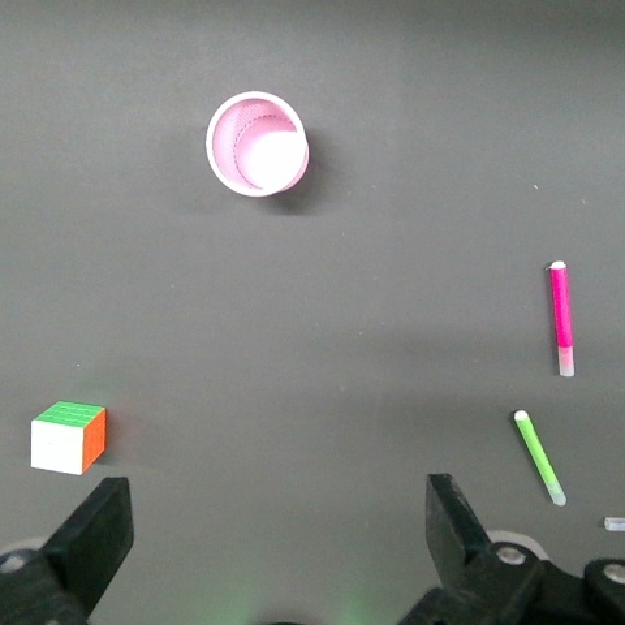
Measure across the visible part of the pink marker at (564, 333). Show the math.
True span ~ 13.4 cm
Endpoints: (558, 261), (568, 375)
Span in the image = sqrt((568 - 558)**2 + (375 - 261)**2) = 114 px
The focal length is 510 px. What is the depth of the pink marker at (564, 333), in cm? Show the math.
Depth = focal length * true span / span in the image = 510 * 13.4 / 114 = 59.9 cm
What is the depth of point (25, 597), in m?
0.091
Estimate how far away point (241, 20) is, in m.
0.518
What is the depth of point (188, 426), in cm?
62.4
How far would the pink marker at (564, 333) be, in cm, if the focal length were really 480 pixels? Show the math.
Depth = focal length * true span / span in the image = 480 * 13.4 / 114 = 56.4 cm
